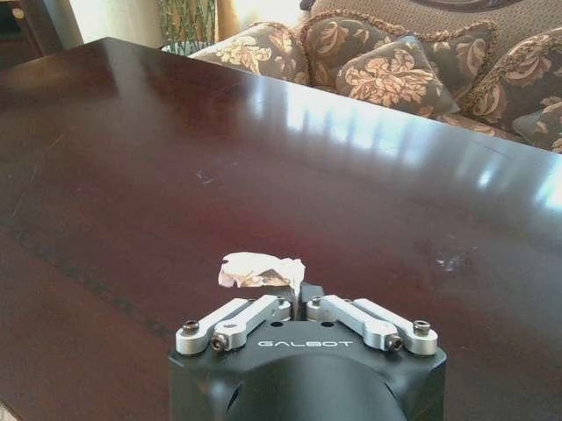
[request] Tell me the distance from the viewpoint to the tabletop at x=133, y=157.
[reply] 13.6 inches.
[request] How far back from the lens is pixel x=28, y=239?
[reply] 10.2 inches.
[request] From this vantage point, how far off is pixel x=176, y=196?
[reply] 12.0 inches.
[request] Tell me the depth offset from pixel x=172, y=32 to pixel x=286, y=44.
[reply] -20.1 inches.
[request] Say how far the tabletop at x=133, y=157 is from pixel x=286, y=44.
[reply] 46.1 inches.
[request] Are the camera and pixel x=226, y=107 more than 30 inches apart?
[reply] No.
